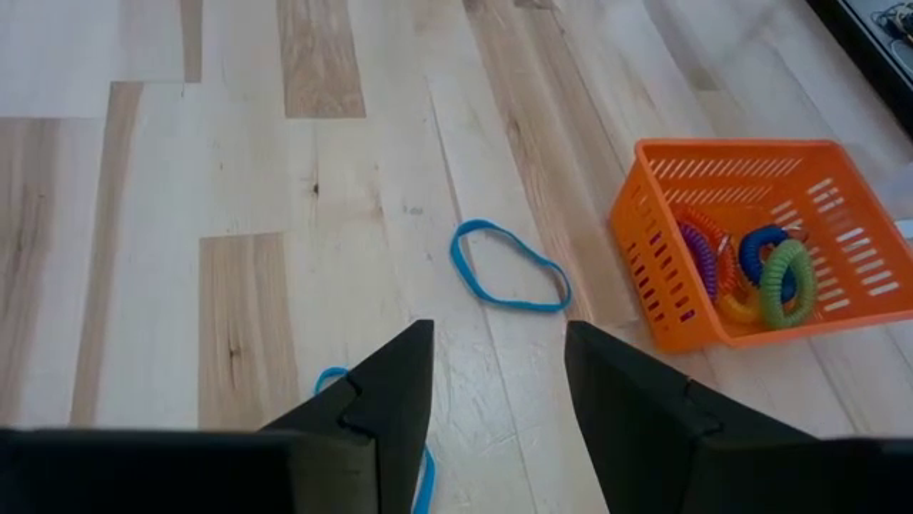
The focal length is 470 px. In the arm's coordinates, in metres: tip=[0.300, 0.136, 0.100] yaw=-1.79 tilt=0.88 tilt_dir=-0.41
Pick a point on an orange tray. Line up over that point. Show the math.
Orange tray: pixel (759, 183)
Spot straight below the gripper: (425, 423)
Gap right in the picture ≈ 0.207 m
Gap up in the picture ≈ 0.150 m
Picture right, in the arm's axes = (cos(yaw), sin(yaw)) = (cos(-1.79), sin(-1.79)) = (-0.217, -0.976)
Picture up, in the arm's axes = (-sin(yaw), cos(yaw)) = (0.976, -0.217)
Move = gap right · picture right + gap up · picture up = 0.207 · (-0.217, -0.976) + 0.150 · (0.976, -0.217) = (0.101, -0.235) m
New position = tip + move = (0.300, 0.136) + (0.101, -0.235) = (0.401, -0.099) m
Distance to move = √(0.101² + (-0.235)²) = 0.256 m
Lined up to begin with (within 0.02 m)? 0.256 ≥ 0.02, so no
